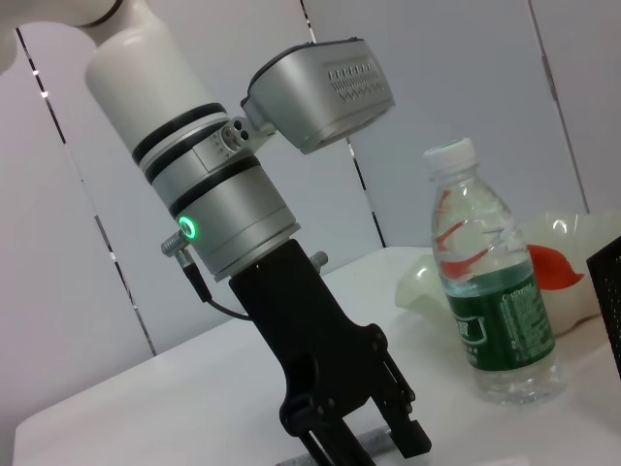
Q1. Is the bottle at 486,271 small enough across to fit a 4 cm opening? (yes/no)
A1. No

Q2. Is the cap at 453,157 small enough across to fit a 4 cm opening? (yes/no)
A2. Yes

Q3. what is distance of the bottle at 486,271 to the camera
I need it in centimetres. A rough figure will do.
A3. That's 37 cm.

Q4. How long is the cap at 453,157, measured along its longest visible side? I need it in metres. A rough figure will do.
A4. Looks like 0.03 m.

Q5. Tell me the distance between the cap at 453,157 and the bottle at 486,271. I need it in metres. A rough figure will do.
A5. roughly 0.07 m

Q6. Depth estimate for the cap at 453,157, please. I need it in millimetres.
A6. The depth is 369 mm.

